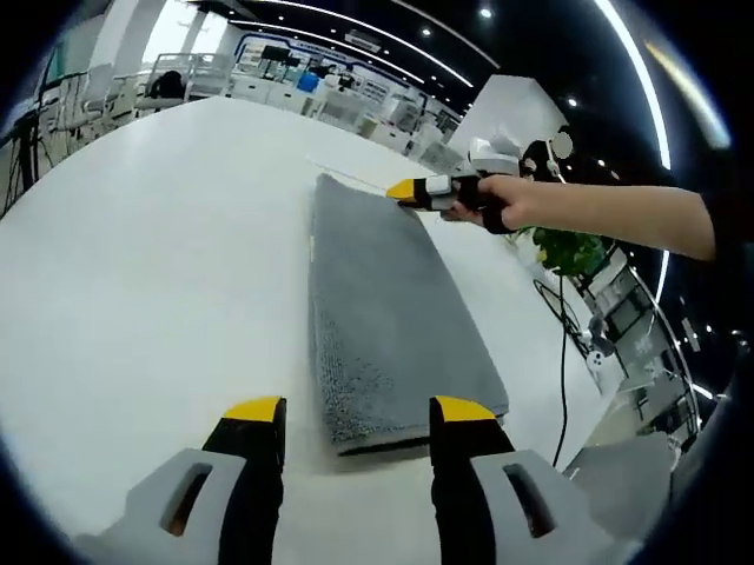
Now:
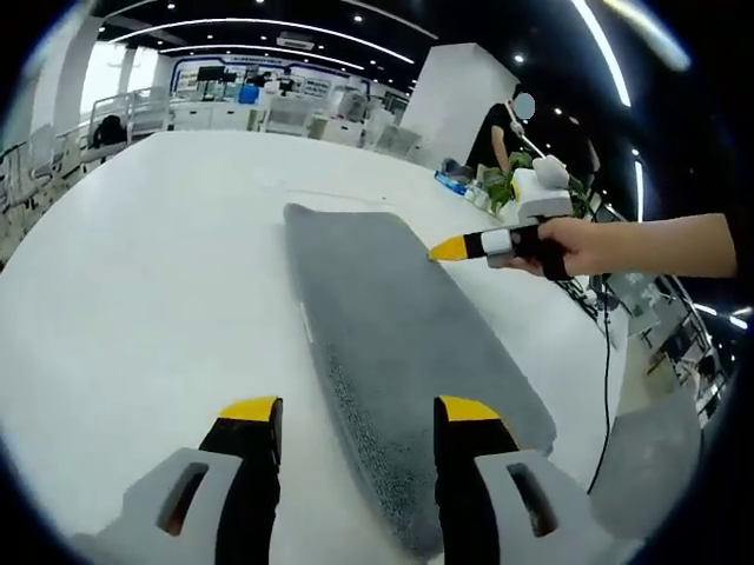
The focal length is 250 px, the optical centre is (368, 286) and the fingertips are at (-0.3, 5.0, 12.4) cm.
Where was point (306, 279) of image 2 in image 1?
[321, 241]
